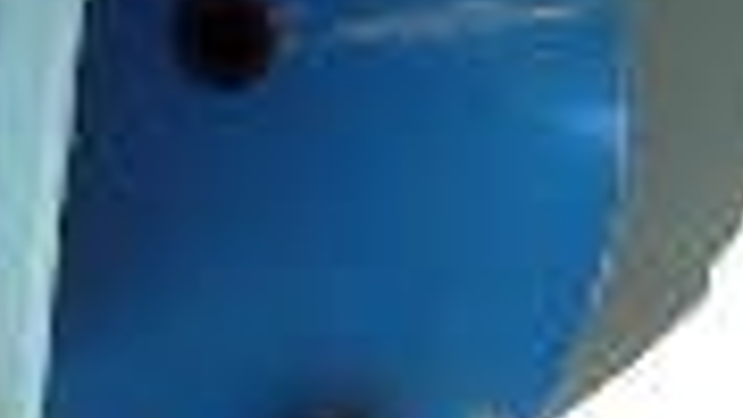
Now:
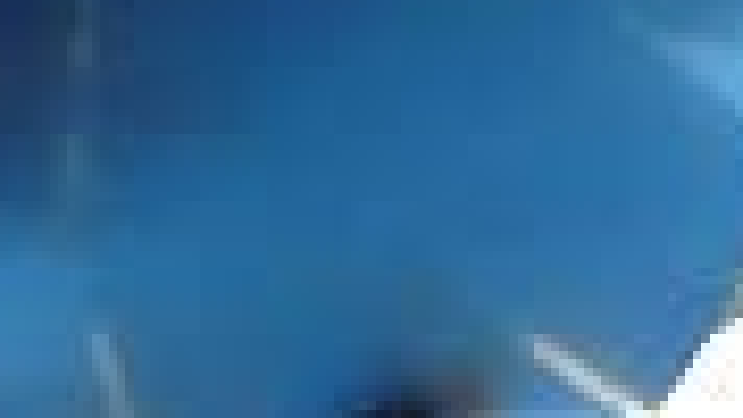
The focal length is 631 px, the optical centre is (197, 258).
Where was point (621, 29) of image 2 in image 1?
[442, 121]
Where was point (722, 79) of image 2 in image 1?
[540, 145]
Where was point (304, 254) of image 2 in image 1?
[209, 320]
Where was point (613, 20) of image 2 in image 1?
[433, 116]
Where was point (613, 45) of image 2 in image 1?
[436, 135]
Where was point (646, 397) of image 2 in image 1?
[526, 415]
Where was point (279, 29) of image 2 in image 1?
[174, 155]
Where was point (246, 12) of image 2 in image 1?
[149, 146]
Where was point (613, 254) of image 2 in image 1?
[465, 297]
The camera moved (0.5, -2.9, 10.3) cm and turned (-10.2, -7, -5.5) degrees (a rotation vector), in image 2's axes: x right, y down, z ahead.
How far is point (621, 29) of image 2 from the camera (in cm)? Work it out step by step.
In image 1: (442, 121)
Lens distortion: too large to triangulate
Depth by eye ≈ 34.0 cm
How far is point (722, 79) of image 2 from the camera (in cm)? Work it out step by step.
In image 1: (540, 145)
Lens distortion: too large to triangulate
Depth by eye ≈ 38.6 cm
